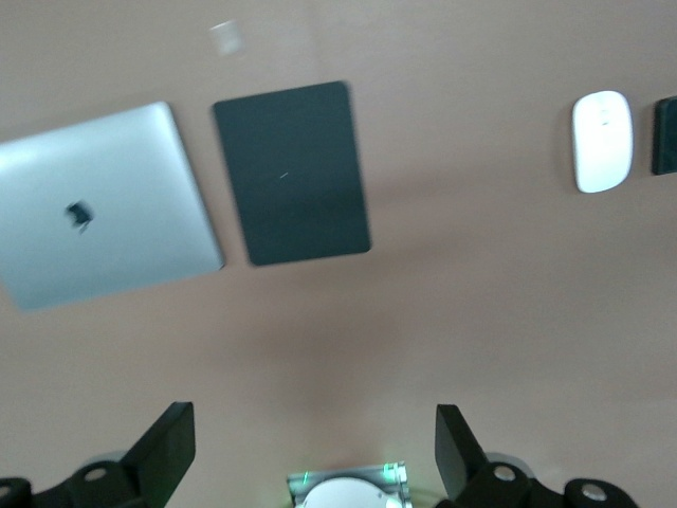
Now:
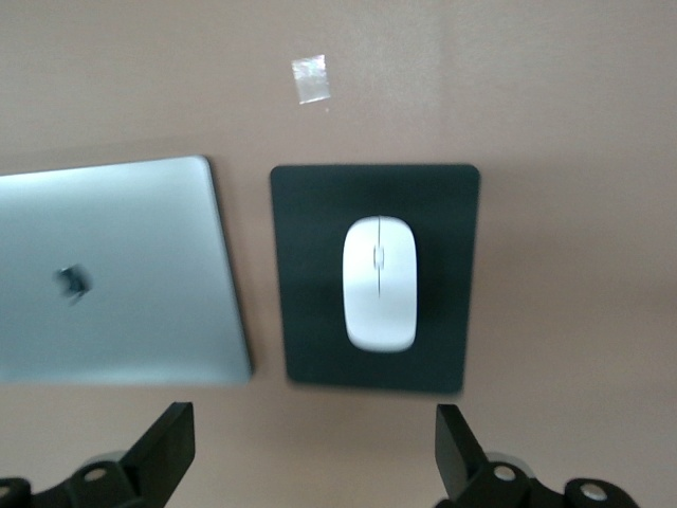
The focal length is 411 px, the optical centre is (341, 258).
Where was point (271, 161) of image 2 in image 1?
[210, 99]
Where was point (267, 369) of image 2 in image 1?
[234, 259]
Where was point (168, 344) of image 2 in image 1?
[158, 251]
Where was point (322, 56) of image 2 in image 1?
[231, 21]
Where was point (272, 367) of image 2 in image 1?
[237, 256]
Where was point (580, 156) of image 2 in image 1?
[410, 64]
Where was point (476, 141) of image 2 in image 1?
[343, 64]
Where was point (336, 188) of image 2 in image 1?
[258, 112]
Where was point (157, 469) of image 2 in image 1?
on the gripper
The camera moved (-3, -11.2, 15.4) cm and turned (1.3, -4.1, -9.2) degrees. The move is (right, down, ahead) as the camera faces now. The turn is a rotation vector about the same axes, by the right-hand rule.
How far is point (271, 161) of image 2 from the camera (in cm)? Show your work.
Same point in image 1: (210, 99)
Lens distortion: small
Without the rotation = (210, 99) rotated by (-1.3, 4.1, 9.2) degrees = (268, 96)
Parallax in y = 96 - 161 = -65 px
Pixels from centre = 96 - 258 = -162 px
Depth = (focal length × move down - pixels from centre × move ahead) / parallax = (411 × (-11.2) - (-162) × 15.4) / (-65) = (-4603.2 - (-2494.8)) / (-65) = -2108.4 / (-65) = 32.4 cm
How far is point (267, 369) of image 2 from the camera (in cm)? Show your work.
Same point in image 1: (234, 259)
Lens distortion: small
Without the rotation = (234, 259) rotated by (-1.3, 4.1, 9.2) degrees = (265, 254)
Parallax in y = 254 - 369 = -115 px
Pixels from centre = 254 - 258 = -4 px
Depth = (focal length × move down - pixels from centre × move ahead) / parallax = (411 × (-11.2) - (-4) × 15.4) / (-115) = (-4603.2 - (-61.6)) / (-115) = -4541.6 / (-115) = 39.5 cm
